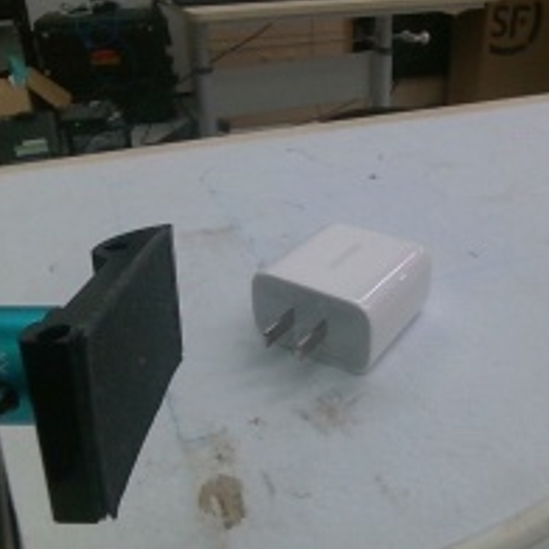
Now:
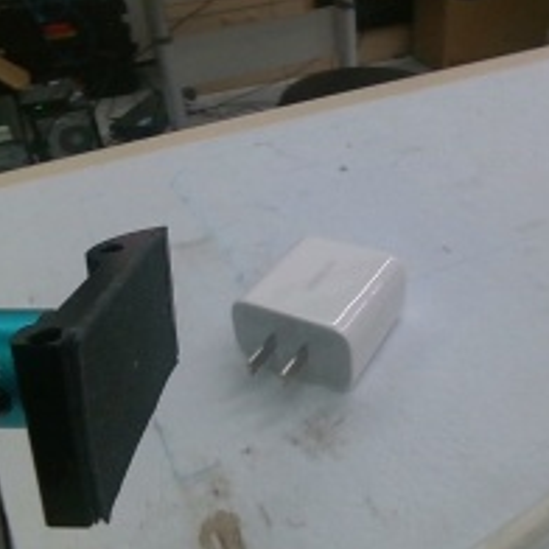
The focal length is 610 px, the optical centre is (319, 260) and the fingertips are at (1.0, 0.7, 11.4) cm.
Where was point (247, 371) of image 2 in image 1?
[263, 343]
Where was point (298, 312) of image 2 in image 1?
[320, 286]
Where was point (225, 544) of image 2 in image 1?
[225, 507]
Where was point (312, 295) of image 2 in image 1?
[335, 273]
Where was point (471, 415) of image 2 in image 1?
[491, 407]
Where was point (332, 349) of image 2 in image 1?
[351, 326]
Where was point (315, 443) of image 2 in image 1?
[326, 420]
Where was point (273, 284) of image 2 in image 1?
[296, 260]
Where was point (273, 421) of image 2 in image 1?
[284, 396]
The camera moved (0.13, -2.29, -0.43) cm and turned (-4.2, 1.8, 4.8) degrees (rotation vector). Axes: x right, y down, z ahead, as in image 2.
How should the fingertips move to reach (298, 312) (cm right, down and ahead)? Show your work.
Match in image 1: (320, 286)
Lens distortion: small
With the camera's turn undone = (320, 286) rotated by (4.2, -1.8, -4.8) degrees = (301, 242)
Parallax in y = 242 - 312 = -70 px
Pixels from centre = 242 - 260 = -18 px
Depth = (focal length * move down - pixels from centre * move ahead) / parallax = (610 * (-2.29) - (-18) * (-0.43)) / (-70) = (-1396.9 - 7.74) / (-70) = -1404.64 / (-70) = 20.1 cm
Right of the camera = (x - centre x) * depth / focal length = (298 - 319) * 20.1 / 610 = -0.7 cm
Down from the camera = (y - centre y) * depth / focal length = (312 - 260) * 20.1 / 610 = 1.7 cm
Offset = (right, down, depth) - fingertips = (-0.7, 1.7, 20.1) - (1.0, 0.7, 11.4) = (-1.7, 1.0, 8.7) cm
Is that point where the fingertips would close? no
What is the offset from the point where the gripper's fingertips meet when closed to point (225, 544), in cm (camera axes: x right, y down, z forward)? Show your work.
Match in image 1: (225, 507)
Lens distortion: small
With the camera's turn undone = (225, 507) rotated by (4.2, -1.8, -4.8) degrees = (227, 465)
Parallax in y = 465 - 544 = -79 px
Pixels from centre = 465 - 260 = 205 px
Depth = (focal length * move down - pixels from centre * move ahead) / parallax = (610 * (-2.29) - 205 * (-0.43)) / (-79) = (-1396.9 - (-88.15)) / (-79) = -1308.75 / (-79) = 16.6 cm
Right of the camera = (x - centre x) * depth / focal length = (225 - 319) * 16.6 / 610 = -2.6 cm
Down from the camera = (y - centre y) * depth / focal length = (544 - 260) * 16.6 / 610 = 7.7 cm
Offset = (right, down, depth) - fingertips = (-2.6, 7.7, 16.6) - (1.0, 0.7, 11.4) = (-3.6, 7.0, 5.2) cm
Is that point where the fingertips would close? no
